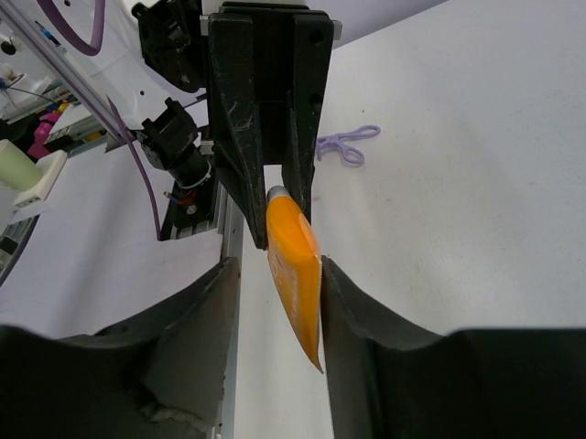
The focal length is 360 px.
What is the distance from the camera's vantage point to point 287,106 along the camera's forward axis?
22.3 cm

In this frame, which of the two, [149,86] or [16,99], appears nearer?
[149,86]

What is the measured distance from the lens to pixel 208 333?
0.094 metres

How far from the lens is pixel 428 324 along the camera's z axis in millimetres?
333

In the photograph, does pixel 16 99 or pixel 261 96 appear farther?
pixel 16 99

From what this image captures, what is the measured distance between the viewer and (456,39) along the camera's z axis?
59.4cm

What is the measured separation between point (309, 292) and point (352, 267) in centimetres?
28.4

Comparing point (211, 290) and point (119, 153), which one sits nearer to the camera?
point (211, 290)

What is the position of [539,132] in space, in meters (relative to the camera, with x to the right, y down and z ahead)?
(0.289, -0.109, 0.415)

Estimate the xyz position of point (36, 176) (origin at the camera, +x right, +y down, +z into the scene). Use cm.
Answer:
(-62.9, -12.0, 86.7)

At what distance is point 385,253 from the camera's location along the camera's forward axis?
1.304ft

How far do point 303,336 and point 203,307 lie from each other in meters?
0.051

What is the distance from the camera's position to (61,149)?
1.001m

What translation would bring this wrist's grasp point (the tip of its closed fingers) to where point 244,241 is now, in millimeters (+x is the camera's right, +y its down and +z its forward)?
(-61, 7, 348)

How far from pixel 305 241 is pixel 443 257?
27.7 centimetres

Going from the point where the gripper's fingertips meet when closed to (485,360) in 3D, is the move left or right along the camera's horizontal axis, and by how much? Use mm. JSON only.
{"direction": "right", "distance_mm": 24}

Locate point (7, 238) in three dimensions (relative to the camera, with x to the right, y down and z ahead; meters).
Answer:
(-0.627, 0.029, 0.778)

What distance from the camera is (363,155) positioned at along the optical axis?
0.507m

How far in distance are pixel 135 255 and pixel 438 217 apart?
0.456m

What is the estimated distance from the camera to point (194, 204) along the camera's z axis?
582mm

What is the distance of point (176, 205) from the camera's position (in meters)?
0.597

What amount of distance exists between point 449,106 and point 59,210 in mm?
803

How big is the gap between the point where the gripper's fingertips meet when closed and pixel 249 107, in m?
0.094

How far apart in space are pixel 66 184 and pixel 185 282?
57.2cm

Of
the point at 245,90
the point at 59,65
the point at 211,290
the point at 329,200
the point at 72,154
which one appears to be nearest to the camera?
the point at 211,290

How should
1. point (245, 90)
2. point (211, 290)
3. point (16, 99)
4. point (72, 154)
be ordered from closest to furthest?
1. point (211, 290)
2. point (245, 90)
3. point (72, 154)
4. point (16, 99)

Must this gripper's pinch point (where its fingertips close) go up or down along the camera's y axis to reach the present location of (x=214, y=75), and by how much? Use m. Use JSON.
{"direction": "up", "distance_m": 0.096}
